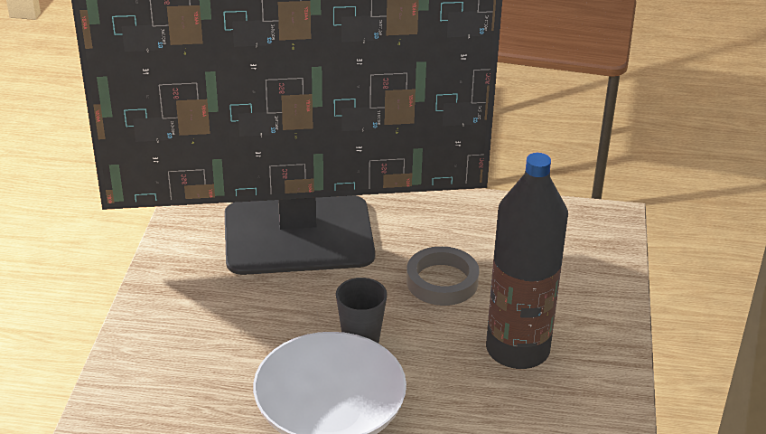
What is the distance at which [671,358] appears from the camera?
10.030 ft

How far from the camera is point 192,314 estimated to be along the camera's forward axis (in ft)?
5.858

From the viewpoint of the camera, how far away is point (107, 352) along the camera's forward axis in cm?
172.2

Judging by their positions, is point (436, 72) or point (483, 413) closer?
point (483, 413)

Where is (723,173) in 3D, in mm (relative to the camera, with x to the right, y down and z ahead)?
(976, -126, 3667)

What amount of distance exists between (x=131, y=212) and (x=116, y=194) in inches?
65.48

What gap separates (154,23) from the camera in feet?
5.508

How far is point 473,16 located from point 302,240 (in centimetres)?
42.8

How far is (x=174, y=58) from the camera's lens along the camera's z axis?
171.4 centimetres

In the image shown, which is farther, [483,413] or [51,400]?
[51,400]

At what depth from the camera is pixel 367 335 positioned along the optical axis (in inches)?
66.77

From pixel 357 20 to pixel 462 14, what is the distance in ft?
0.466

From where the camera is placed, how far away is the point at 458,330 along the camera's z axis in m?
1.768

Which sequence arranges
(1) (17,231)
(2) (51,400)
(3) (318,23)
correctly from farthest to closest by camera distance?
(1) (17,231) → (2) (51,400) → (3) (318,23)

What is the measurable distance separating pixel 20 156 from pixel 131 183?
1.971m

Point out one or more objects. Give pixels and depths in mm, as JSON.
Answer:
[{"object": "monitor", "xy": [287, 113], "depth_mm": 1788}, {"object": "bowl", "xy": [330, 385], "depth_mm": 1673}]

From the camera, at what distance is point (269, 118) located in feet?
5.872

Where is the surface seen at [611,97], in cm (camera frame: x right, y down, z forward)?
(58.7, -30.8, 328.8)
